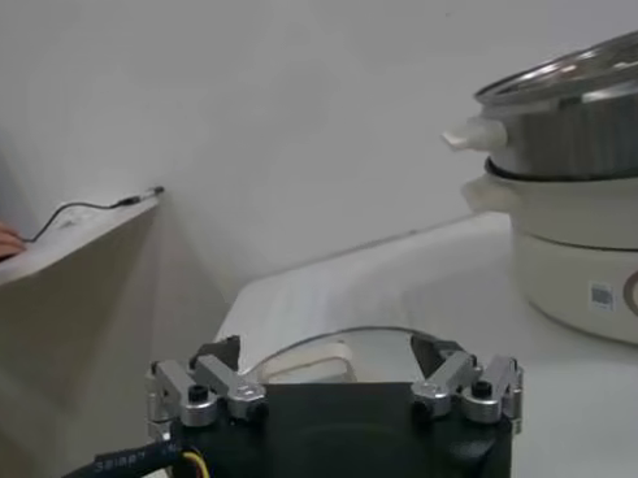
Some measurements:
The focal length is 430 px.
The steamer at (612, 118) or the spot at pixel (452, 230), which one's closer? the steamer at (612, 118)
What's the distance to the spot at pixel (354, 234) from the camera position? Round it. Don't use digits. seventy-seven centimetres
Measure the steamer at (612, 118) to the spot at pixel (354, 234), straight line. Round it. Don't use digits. fifty-one centimetres
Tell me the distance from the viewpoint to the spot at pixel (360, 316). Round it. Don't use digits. fifty-four centimetres
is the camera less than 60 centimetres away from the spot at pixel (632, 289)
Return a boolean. true
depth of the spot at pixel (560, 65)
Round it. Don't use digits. forty-seven centimetres
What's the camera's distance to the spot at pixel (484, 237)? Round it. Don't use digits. sixty-five centimetres
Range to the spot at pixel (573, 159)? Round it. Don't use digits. thirty centimetres
